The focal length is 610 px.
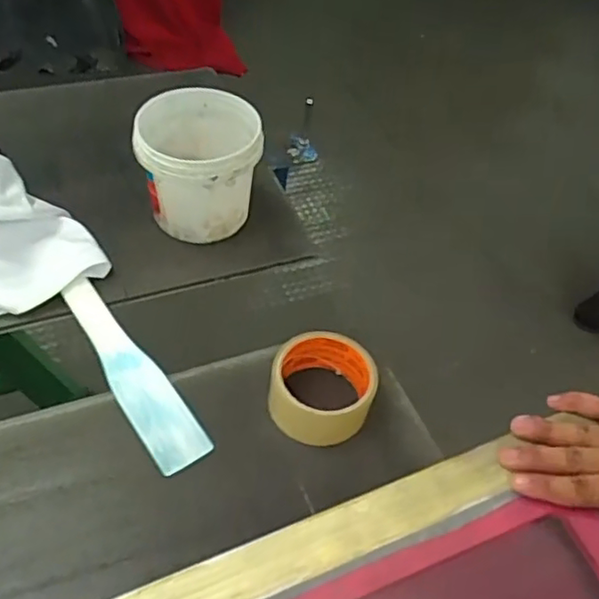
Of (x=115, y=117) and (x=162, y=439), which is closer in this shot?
(x=162, y=439)

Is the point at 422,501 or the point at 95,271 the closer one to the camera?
the point at 422,501

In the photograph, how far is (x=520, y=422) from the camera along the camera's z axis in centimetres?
47.3

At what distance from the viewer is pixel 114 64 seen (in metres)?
2.361

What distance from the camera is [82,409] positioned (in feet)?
1.748

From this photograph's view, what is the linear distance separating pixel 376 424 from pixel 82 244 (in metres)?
0.354

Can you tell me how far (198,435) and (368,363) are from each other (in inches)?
6.34

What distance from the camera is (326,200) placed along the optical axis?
6.439 ft

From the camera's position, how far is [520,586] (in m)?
0.406

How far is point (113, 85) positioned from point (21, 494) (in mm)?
602

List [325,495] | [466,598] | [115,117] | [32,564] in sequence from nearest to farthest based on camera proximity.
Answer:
1. [466,598]
2. [32,564]
3. [325,495]
4. [115,117]

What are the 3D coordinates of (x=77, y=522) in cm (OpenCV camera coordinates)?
(-17.1, 17.2, 47.2)

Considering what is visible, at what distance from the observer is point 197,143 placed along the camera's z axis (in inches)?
26.90

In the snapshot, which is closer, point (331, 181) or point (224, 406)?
point (224, 406)

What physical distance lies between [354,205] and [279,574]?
5.581 feet

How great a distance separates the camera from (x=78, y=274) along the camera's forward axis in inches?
24.18

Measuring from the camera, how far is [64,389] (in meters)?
1.281

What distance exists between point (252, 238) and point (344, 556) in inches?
14.44

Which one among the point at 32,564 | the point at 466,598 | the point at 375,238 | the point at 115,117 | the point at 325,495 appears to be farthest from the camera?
the point at 375,238

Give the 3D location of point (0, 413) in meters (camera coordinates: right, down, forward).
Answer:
(-0.609, 0.232, 1.243)

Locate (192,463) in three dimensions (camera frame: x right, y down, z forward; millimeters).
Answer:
(-89, 137, 511)

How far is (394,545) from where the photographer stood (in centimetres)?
42.0
